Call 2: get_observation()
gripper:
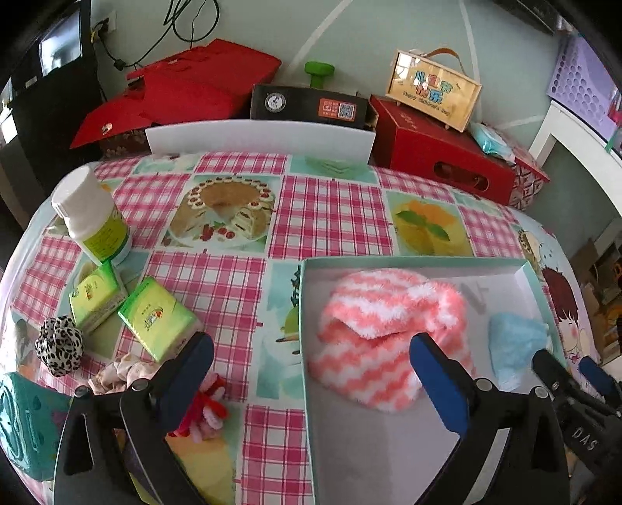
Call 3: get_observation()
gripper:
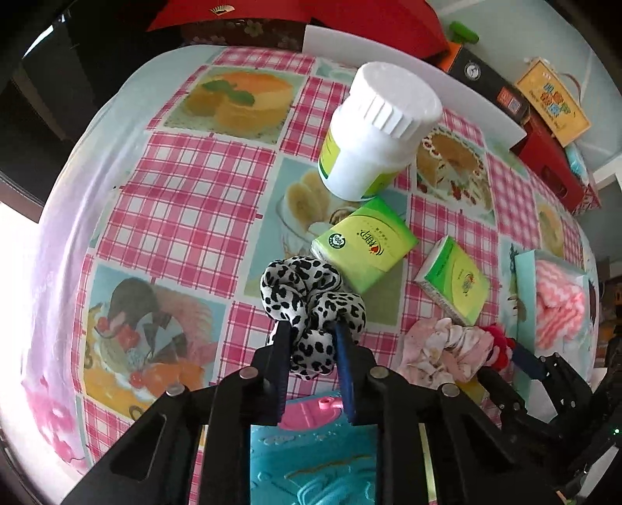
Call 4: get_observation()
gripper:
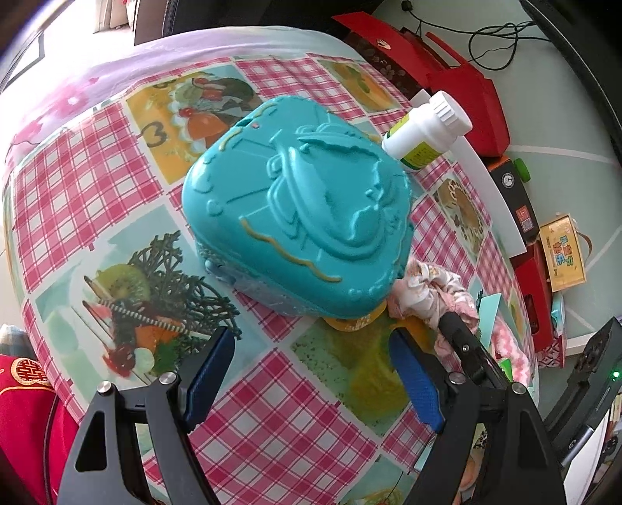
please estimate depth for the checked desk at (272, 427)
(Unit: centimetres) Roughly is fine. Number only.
12
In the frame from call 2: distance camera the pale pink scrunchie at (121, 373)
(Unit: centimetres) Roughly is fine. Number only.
12
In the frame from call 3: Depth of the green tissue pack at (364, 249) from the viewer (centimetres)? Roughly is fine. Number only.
15
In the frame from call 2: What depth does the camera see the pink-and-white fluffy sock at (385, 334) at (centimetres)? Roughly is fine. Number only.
14
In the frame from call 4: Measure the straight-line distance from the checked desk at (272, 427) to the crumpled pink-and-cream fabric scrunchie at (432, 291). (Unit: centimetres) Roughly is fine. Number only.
15
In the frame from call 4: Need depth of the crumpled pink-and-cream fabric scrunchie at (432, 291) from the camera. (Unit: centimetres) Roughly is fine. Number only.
17
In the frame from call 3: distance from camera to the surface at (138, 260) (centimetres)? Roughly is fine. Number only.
14
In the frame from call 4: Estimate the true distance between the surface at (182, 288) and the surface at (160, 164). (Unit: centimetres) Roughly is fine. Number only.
9
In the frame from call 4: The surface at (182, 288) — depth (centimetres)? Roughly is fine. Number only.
12
